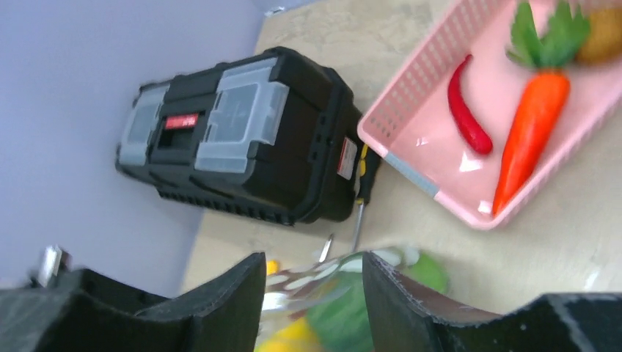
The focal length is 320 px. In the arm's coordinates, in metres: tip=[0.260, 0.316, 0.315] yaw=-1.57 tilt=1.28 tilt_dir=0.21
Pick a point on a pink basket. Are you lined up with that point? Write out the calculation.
Pink basket: at (407, 126)
Where the gripper would land if lowered straight down: (460, 307)
Offset right in the image ≈ -0.018 m
Offset up in the image ≈ 0.253 m
Image right, in the arm's axes = (cos(yaw), sin(yaw)) = (cos(-1.57), sin(-1.57)) = (0.001, -1.000)
Image up, in the arm's axes = (-sin(yaw), cos(yaw)) = (1.000, 0.001)
Move = offset right × image right + offset up × image up = -0.018 × (0.001, -1.000) + 0.253 × (1.000, 0.001) = (0.253, 0.018) m
Target = tip + move = (0.260, 0.316) + (0.253, 0.018) = (0.513, 0.334) m
Distance to move = √(0.253² + 0.018²) = 0.254 m
Lined up (within 0.02 m)? 0.254 ≥ 0.02, so no
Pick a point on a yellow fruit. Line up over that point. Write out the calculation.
Yellow fruit: at (601, 49)
Where the gripper would land if lowered straight down: (460, 307)
Offset right in the image ≈ 0.204 m
Offset up in the image ≈ 0.235 m
Image right, in the arm's axes = (cos(yaw), sin(yaw)) = (cos(-1.57), sin(-1.57)) = (0.001, -1.000)
Image up, in the arm's axes = (-sin(yaw), cos(yaw)) = (1.000, 0.001)
Move = offset right × image right + offset up × image up = 0.204 × (0.001, -1.000) + 0.235 × (1.000, 0.001) = (0.235, -0.204) m
Target = tip + move = (0.260, 0.316) + (0.235, -0.204) = (0.495, 0.112) m
Distance to move = √(0.235² + (-0.204)²) = 0.311 m
Lined up before the move (within 0.02 m)? 0.311 ≥ 0.02, so no
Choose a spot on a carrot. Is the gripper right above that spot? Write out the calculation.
Carrot: at (543, 54)
Where the gripper would land if lowered straight down: (460, 307)
Offset right in the image ≈ 0.159 m
Offset up in the image ≈ 0.257 m
Image right, in the arm's axes = (cos(yaw), sin(yaw)) = (cos(-1.57), sin(-1.57)) = (0.001, -1.000)
Image up, in the arm's axes = (-sin(yaw), cos(yaw)) = (1.000, 0.001)
Move = offset right × image right + offset up × image up = 0.159 × (0.001, -1.000) + 0.257 × (1.000, 0.001) = (0.257, -0.159) m
Target = tip + move = (0.260, 0.316) + (0.257, -0.159) = (0.517, 0.157) m
Distance to move = √(0.257² + (-0.159)²) = 0.302 m
Lined up (within 0.02 m)? 0.302 ≥ 0.02, so no
